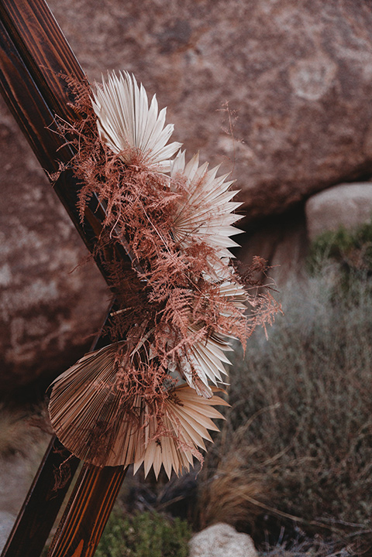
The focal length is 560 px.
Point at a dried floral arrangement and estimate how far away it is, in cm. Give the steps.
Pixel: (154, 292)
Edges: (129, 75), (157, 474)
Size in the image = sqrt((157 - 129)**2 + (474 - 75)**2) = 400 px
Actual size ~ 82.2 cm
Depth = focal length * actual size / size in the image = 560 * 82.2 / 400 = 115.1 cm
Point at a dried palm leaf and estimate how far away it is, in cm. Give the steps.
Pixel: (132, 122)
Edges: (102, 78), (168, 170)
Size in the image = sqrt((168 - 102)**2 + (170 - 78)**2) = 113 px
Actual size ~ 23.0 cm
Depth = focal length * actual size / size in the image = 560 * 23.0 / 113 = 114.0 cm
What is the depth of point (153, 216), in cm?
113.3
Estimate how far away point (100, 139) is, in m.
1.121
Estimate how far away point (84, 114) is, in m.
1.168
